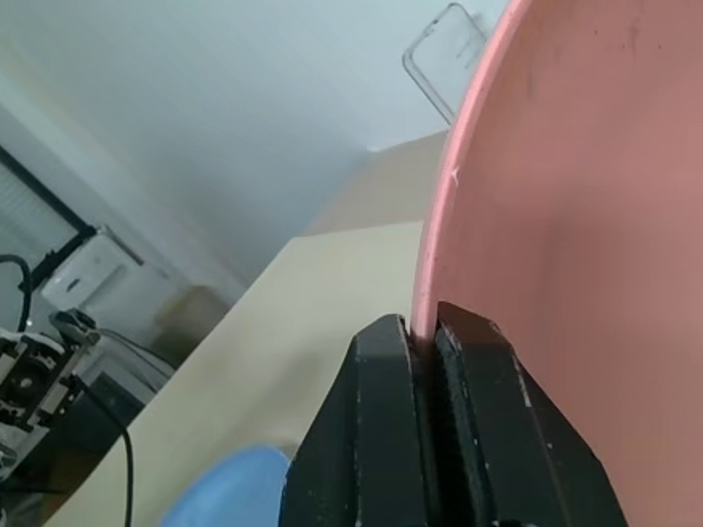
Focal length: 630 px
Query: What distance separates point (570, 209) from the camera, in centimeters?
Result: About 11.5 centimeters
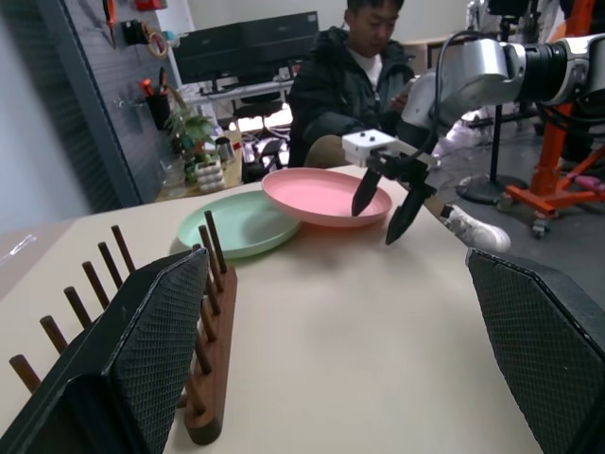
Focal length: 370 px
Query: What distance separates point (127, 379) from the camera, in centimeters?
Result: About 6.1 centimeters
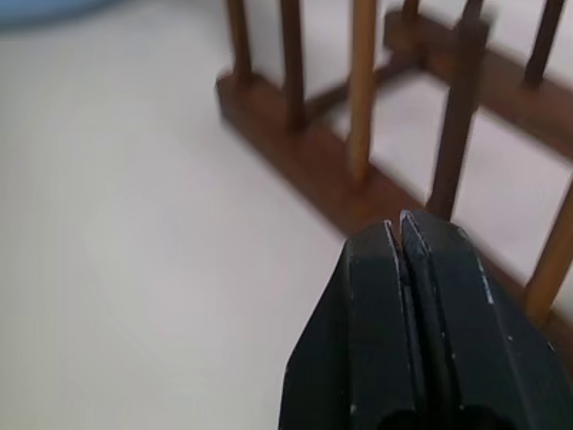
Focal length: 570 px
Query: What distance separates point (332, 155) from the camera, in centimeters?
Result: About 21.6 centimeters
